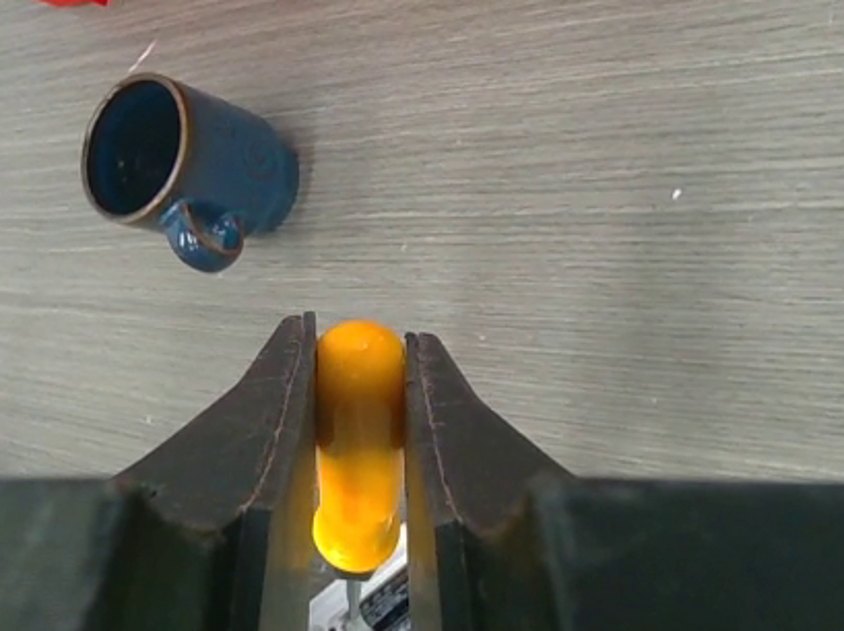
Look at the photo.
Reading the image from its top edge downward, does the screwdriver seen at [360, 353] come before the blue mug seen at [184, 163]?
[A] no
[B] yes
[A]
Should the robot plan a narrower path for the blue mug seen at [184, 163] than for the handle seen at [203, 234]?
[A] yes
[B] no
[B]
If a list named the handle seen at [203, 234] as the compact one and the blue mug seen at [184, 163] as the bulky one, would the list contain an error?
[A] yes
[B] no
[B]
To slide the screwdriver seen at [360, 353] until it touches the handle seen at [203, 234], which way, right or left, must the screwdriver seen at [360, 353] be pushed as seen in the image?
[A] right
[B] left
[B]
Scanning the photo from left to right, which object comes up first: the screwdriver seen at [360, 353] or the handle seen at [203, 234]?
[A] the handle
[B] the screwdriver
[A]
Suppose scene points in front of the lens get negative z values. Which object's z is the maximum of the two, the blue mug seen at [184, 163] or the screwdriver seen at [360, 353]?
[A] the screwdriver
[B] the blue mug
[A]
